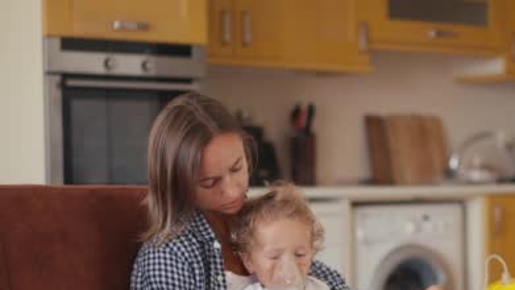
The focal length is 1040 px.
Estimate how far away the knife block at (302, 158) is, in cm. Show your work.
Opposite edges: (303, 130), (302, 185)
Physical size ≈ 24.4 cm
Apparent size = √((303 − 302)² + (185 − 130)²) = 55 px
Distance from the camera = focal length × physical size ÷ apparent size = 1040 × 24.4 ÷ 55 = 461.4 cm
